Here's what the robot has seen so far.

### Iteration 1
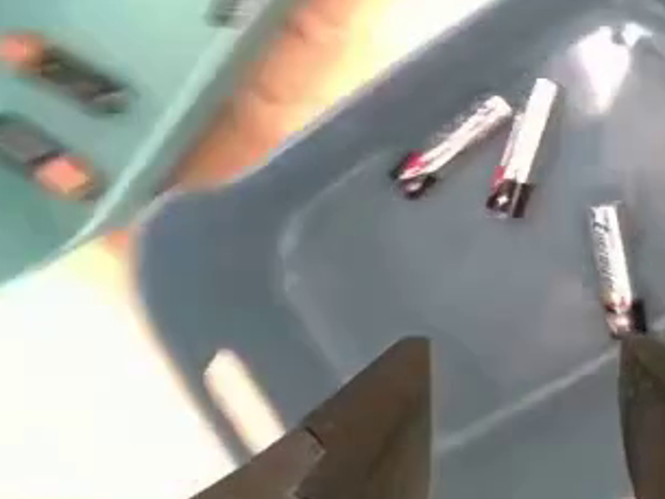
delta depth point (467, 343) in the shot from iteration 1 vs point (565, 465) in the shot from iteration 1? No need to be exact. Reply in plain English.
It's 2 inches deeper.
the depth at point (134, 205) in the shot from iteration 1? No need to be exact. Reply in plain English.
Close to 11 inches.

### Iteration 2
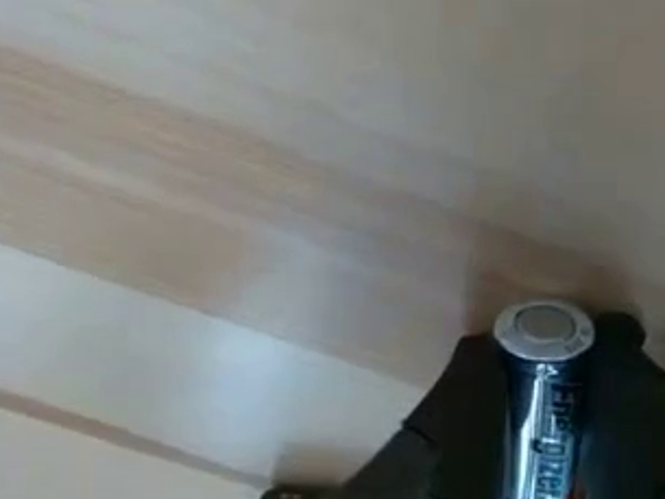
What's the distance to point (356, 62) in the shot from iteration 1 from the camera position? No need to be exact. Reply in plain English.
I'd estimate 11 inches.

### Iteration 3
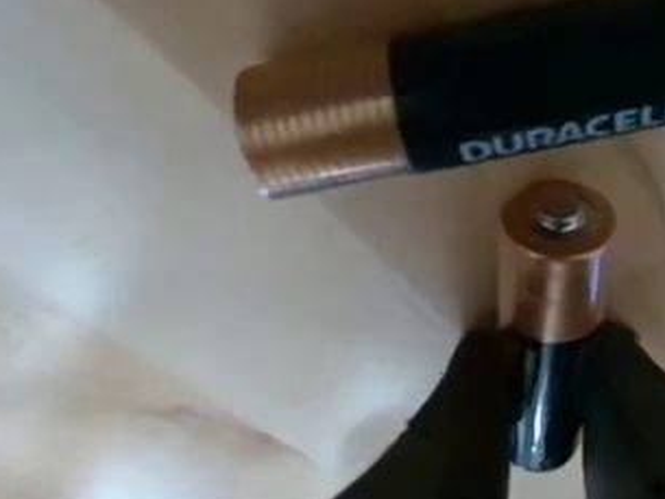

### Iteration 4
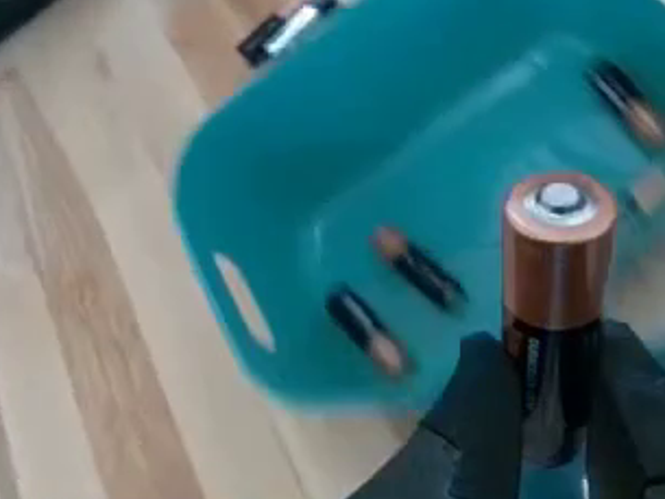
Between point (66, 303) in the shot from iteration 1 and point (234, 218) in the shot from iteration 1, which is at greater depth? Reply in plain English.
Point (66, 303) in the shot from iteration 1 is the farther one.
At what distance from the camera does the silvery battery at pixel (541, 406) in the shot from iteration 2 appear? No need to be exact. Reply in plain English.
The camera is 4 inches from the silvery battery at pixel (541, 406) in the shot from iteration 2.

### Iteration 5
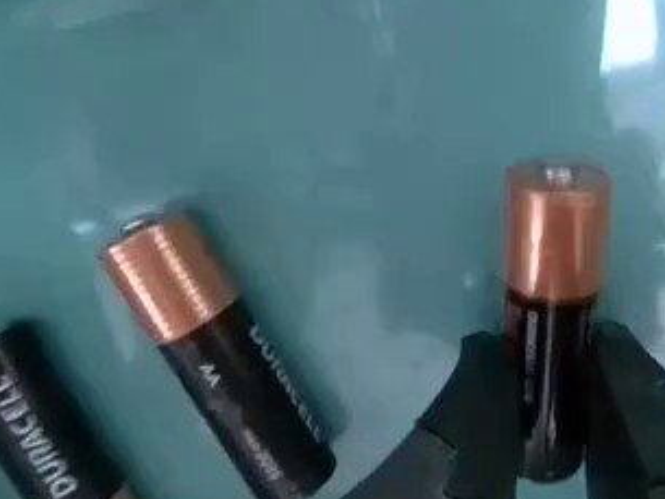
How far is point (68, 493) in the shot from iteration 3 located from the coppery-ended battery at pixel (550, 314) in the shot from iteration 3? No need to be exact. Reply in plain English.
approx 4 inches
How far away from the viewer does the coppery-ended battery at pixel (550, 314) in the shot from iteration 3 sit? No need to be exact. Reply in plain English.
Estimated at 3 inches.

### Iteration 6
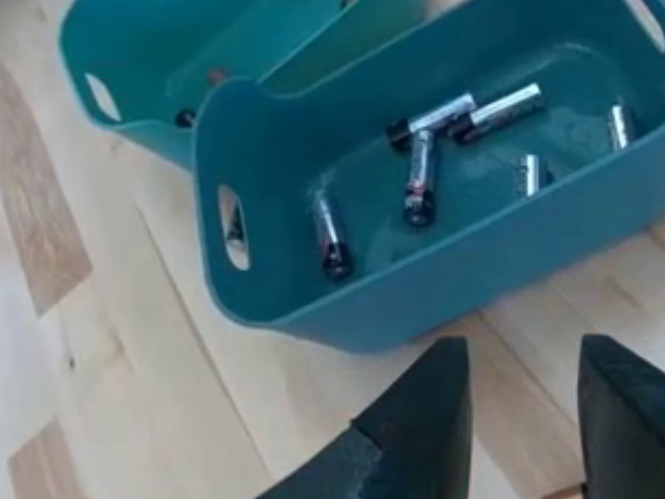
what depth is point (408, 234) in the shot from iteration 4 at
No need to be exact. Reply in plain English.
That's 13 inches.
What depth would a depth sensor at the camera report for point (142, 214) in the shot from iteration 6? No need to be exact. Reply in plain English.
I'd estimate 18 inches.
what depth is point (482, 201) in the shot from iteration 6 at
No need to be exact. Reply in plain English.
13 inches or so.
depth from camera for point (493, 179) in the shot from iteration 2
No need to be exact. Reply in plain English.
Point (493, 179) in the shot from iteration 2 sits about 3 inches away.
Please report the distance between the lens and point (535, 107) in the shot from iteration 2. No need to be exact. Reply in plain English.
Close to 3 inches.
